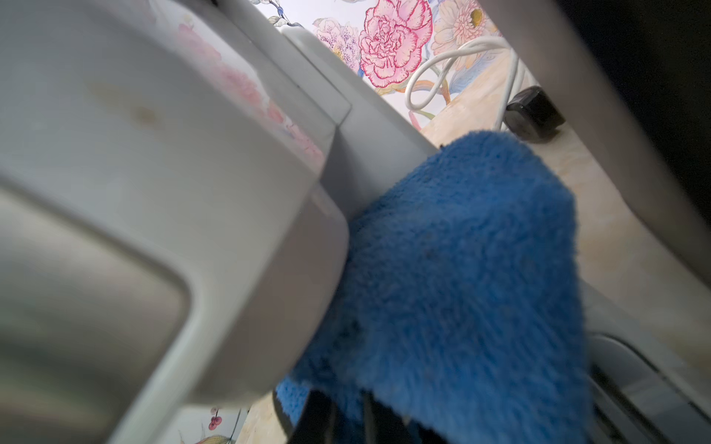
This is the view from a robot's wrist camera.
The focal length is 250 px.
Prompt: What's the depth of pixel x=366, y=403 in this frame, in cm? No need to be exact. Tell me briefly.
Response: From where the picture was taken, pixel x=366, y=403 is about 6cm away.

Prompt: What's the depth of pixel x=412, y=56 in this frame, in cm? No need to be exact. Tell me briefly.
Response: From where the picture was taken, pixel x=412, y=56 is about 47cm away.

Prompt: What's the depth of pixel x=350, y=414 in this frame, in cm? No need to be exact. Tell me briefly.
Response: From where the picture was taken, pixel x=350, y=414 is about 6cm away.

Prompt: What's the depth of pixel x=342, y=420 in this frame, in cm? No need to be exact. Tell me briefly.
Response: From where the picture was taken, pixel x=342, y=420 is about 6cm away.

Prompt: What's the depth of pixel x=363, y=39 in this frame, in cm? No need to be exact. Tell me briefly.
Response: From where the picture was taken, pixel x=363, y=39 is about 48cm away.

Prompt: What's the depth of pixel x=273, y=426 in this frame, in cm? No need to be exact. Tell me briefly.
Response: From where the picture was taken, pixel x=273, y=426 is about 33cm away.

